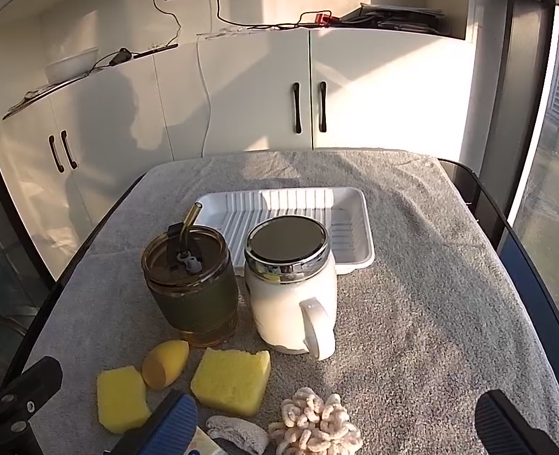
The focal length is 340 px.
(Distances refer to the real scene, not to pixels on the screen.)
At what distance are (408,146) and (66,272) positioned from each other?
2.656 ft

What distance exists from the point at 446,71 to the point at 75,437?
0.95 m

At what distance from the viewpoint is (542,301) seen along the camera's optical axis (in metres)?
0.34

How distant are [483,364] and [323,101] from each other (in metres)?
0.67

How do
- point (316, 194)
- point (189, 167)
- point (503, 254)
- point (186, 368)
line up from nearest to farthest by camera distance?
point (186, 368) < point (503, 254) < point (316, 194) < point (189, 167)

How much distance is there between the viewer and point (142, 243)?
0.54 m

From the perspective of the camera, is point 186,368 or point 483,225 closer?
point 186,368

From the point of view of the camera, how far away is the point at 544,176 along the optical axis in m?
0.72

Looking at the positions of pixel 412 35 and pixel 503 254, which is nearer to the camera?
pixel 503 254

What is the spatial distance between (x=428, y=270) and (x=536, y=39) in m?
0.63

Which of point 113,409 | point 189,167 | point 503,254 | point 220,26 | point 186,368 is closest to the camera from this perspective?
point 113,409

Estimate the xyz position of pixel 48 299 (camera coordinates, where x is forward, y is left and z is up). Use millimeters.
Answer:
(464, 394, -94)

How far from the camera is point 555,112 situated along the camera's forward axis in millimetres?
622

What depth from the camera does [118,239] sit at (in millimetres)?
561

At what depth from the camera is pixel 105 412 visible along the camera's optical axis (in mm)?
265

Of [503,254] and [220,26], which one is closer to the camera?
[503,254]

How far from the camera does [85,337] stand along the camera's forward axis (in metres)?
0.38

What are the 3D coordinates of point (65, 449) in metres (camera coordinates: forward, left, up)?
(0.254, 0.247, -0.215)

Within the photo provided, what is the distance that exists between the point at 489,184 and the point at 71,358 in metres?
0.95

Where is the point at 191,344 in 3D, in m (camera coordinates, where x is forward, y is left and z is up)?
(0.342, 0.098, -0.121)

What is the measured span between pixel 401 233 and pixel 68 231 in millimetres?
1146

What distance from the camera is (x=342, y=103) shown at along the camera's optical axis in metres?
0.77

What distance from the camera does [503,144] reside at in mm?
685
